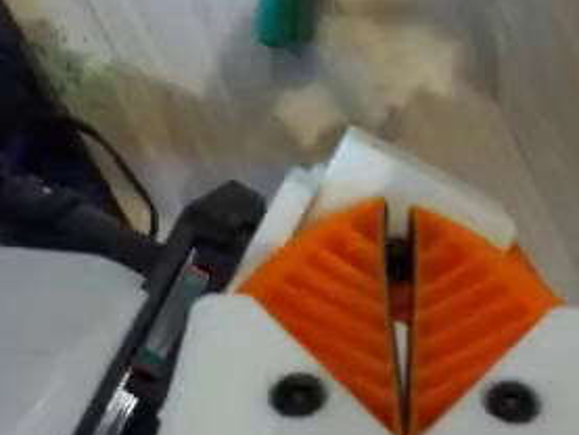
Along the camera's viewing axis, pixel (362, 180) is 0.207 meters out.
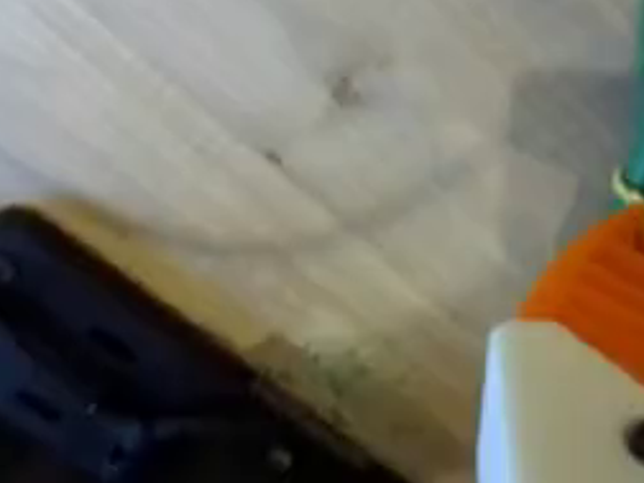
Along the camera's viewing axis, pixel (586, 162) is 0.207 meters out.
